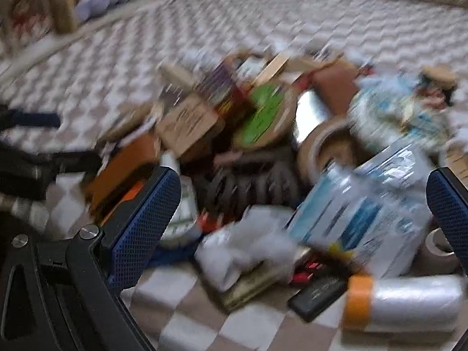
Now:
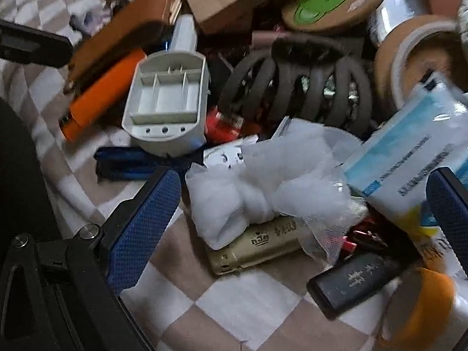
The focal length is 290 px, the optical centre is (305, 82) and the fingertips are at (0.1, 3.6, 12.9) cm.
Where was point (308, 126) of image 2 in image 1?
[261, 208]
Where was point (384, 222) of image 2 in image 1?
[322, 255]
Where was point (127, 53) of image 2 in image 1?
[133, 185]
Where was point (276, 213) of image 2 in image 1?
[255, 260]
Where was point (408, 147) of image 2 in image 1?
[321, 209]
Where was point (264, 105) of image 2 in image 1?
[233, 206]
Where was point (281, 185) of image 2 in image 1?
[254, 242]
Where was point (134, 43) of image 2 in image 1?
[137, 178]
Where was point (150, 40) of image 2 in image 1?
[147, 174]
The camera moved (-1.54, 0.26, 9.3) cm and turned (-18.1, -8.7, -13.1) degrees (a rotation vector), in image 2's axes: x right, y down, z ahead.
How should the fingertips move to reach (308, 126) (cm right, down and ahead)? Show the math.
In image 1: (261, 208)
Lens distortion: too large to triangulate
Depth ≈ 12.9 cm
Right of the camera = (x - centre x) · depth / focal length = (308 - 305) · 12.9 / 290 = 0.1 cm
Down from the camera = (y - centre y) · depth / focal length = (126 - 82) · 12.9 / 290 = 2.0 cm
Offset = (right, down, depth) - fingertips = (0.1, 2.0, 12.9) - (0.1, 3.6, 12.9) = (0.0, -1.6, 0.0) cm
Is that point where the fingertips would close? maybe
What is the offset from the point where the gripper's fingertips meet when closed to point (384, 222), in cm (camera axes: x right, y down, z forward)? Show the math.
In image 1: (322, 255)
Lens distortion: too large to triangulate
Depth ≈ 12.5 cm
Right of the camera ≈ 3.8 cm
Down from the camera ≈ 6.7 cm
Offset = (right, down, depth) - fingertips = (3.8, 6.7, 12.5) - (0.1, 3.6, 12.9) = (3.7, 3.1, -0.4) cm
Is that point where the fingertips would close? no
